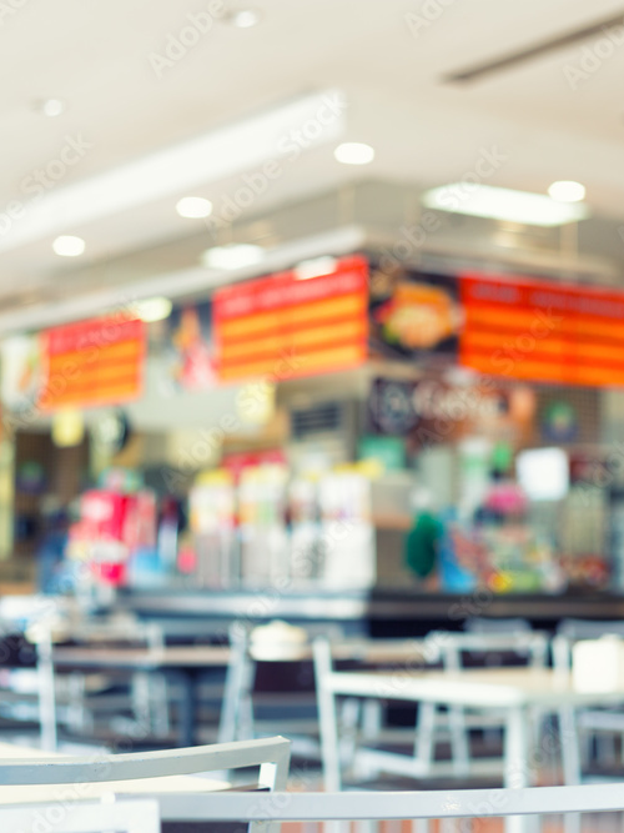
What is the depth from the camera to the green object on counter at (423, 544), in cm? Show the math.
Edges: (428, 510), (416, 577)
True span across the view: about 31.2 cm
Apparent span = sqrt((428 - 416)^2 + (577 - 510)^2) = 68 px
Focal length: about 1450 px
Distance = focal length * true span / apparent span = 1450 * 31.2 / 68 = 665.3 cm
